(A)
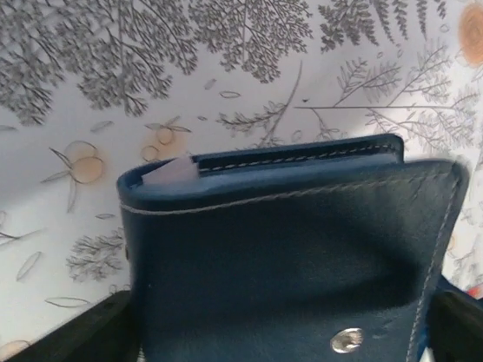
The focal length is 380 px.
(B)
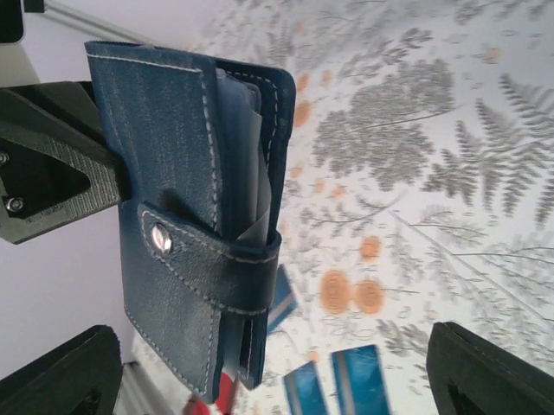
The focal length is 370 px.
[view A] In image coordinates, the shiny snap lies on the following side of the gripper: right.
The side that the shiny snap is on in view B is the left.
